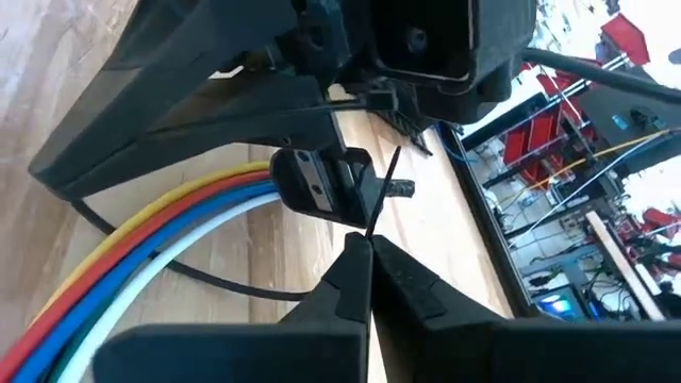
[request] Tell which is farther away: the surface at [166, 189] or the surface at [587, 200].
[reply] surface at [587, 200]
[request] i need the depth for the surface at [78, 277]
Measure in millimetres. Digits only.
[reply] 108
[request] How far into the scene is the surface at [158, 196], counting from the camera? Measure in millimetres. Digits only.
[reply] 145
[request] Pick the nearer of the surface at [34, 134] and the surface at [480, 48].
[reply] surface at [480, 48]
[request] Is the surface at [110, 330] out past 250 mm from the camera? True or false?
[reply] false
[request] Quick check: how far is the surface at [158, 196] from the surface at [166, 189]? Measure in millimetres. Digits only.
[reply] 6
